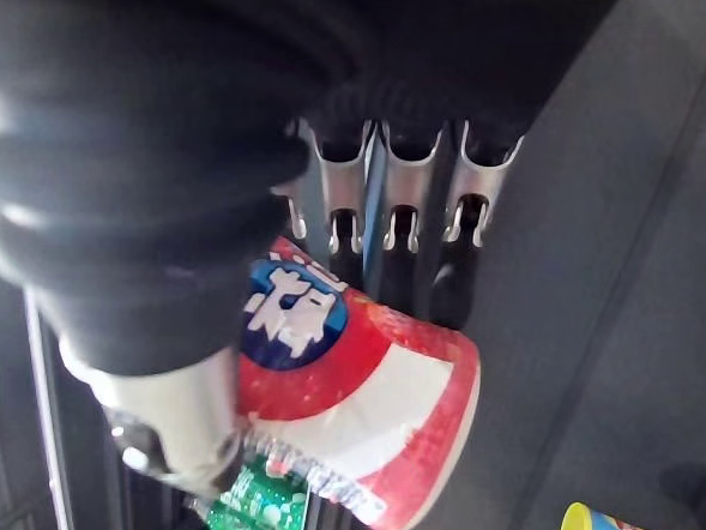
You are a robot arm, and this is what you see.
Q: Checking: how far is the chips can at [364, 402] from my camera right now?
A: 81 millimeters
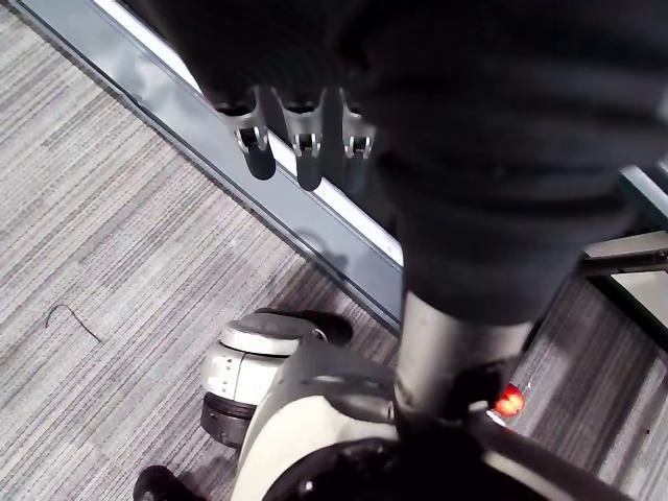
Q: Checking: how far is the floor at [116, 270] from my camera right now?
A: 537 millimeters
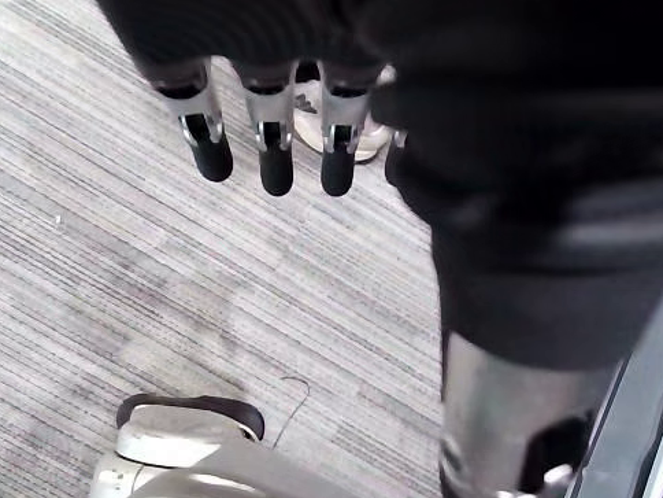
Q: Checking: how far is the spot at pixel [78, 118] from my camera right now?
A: 600 millimeters
